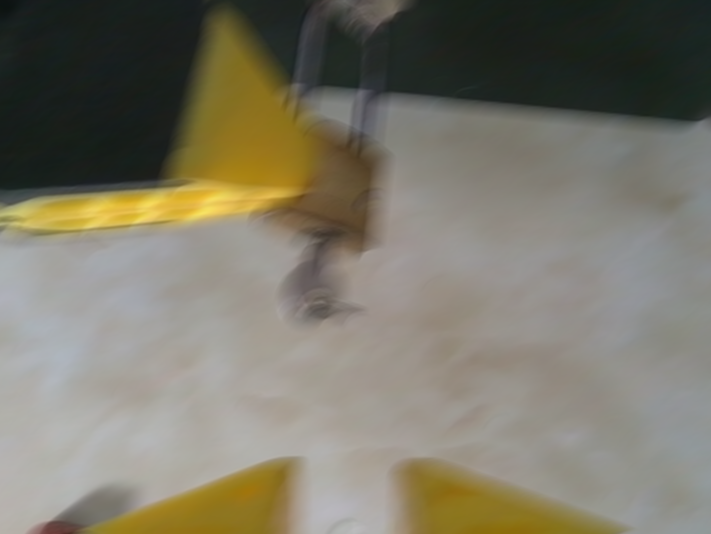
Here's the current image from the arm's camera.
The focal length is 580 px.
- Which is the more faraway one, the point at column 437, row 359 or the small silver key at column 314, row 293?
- the point at column 437, row 359
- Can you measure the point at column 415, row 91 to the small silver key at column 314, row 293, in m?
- 0.108 meters
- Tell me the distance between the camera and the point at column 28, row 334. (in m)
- 0.206 meters
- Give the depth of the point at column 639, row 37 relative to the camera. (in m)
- 0.166 meters
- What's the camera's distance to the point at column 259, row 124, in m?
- 0.117 meters
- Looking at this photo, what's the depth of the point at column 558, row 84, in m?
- 0.194 meters
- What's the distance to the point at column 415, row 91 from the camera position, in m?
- 0.212 meters
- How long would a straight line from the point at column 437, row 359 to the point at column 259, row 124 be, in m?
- 0.105 meters
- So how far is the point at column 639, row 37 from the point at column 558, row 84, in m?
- 0.031 meters
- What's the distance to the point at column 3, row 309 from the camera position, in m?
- 0.210 meters
